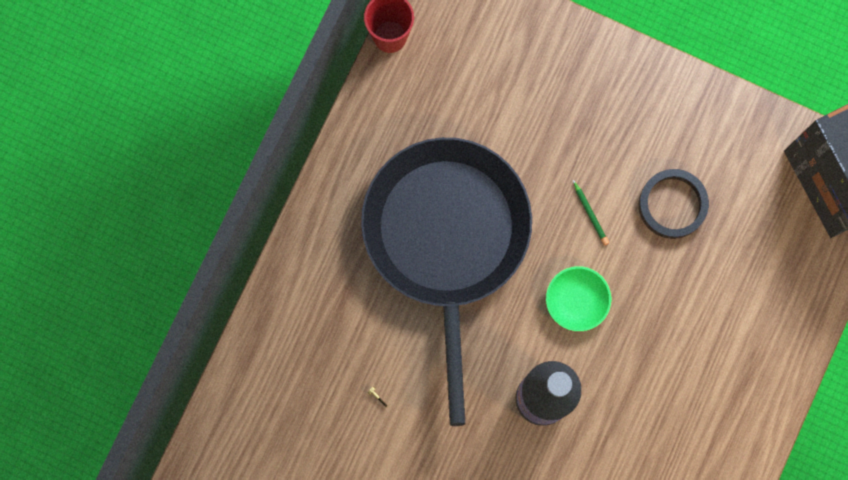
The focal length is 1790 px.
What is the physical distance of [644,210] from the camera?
253.5 cm

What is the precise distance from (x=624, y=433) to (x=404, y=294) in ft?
1.199

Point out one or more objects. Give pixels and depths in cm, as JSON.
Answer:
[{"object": "bowl", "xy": [578, 298], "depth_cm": 253.5}, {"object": "bottle", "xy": [548, 393], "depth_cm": 225.6}]

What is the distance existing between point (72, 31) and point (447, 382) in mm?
1304

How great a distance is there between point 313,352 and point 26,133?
1.087 metres

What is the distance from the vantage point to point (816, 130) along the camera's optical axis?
2.384 meters

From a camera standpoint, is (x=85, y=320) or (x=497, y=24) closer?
(x=497, y=24)

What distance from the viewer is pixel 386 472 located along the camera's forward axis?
2.501 meters

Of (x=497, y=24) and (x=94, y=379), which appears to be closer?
(x=497, y=24)

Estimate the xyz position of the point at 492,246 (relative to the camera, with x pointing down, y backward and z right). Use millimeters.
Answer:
(9, -2546, 97)

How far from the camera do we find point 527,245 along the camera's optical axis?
2505mm

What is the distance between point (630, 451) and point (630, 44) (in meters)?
0.586

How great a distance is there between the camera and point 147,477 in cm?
268.5

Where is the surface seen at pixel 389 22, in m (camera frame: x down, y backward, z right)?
(-0.315, -2.593, -0.050)

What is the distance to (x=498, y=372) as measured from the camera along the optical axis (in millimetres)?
2523

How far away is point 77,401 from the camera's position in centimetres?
329.1

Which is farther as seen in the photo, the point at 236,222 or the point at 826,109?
the point at 826,109

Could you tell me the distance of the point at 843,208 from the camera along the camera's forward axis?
243.1cm
